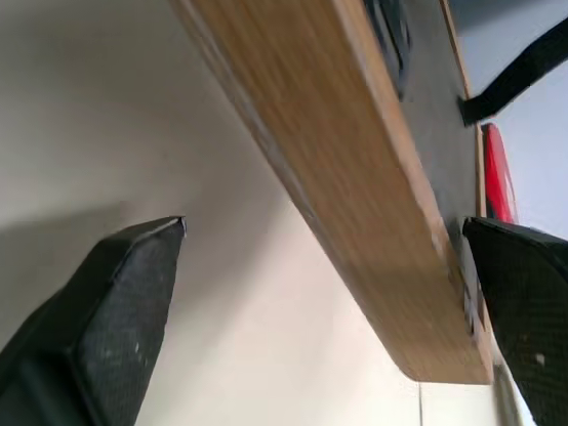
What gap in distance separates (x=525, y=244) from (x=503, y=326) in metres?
0.020

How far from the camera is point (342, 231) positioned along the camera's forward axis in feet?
0.259

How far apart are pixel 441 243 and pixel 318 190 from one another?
2.6 centimetres

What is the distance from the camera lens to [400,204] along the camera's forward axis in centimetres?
7.1

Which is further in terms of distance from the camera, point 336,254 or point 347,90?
point 336,254

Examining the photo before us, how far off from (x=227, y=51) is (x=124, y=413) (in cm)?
6.1

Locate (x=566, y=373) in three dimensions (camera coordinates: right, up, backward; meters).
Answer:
(0.046, -0.026, -0.064)

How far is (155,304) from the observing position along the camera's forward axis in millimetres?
81

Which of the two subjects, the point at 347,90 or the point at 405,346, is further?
the point at 405,346

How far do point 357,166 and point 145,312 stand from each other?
0.154 ft

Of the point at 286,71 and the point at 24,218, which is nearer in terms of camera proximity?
the point at 286,71

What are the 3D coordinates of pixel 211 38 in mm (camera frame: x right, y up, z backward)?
(-11, 28, -64)

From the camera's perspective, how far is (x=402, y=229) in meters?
0.075

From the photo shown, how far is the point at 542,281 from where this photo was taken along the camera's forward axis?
0.069 m

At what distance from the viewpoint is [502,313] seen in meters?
0.084

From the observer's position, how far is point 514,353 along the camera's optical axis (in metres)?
0.079

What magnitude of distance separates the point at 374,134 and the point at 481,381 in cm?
7.8

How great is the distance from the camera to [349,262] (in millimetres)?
84

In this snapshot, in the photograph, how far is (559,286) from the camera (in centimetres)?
6.4

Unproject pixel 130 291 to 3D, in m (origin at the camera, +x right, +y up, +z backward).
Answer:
(-0.026, -0.013, -0.069)

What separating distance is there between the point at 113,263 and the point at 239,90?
0.117 feet
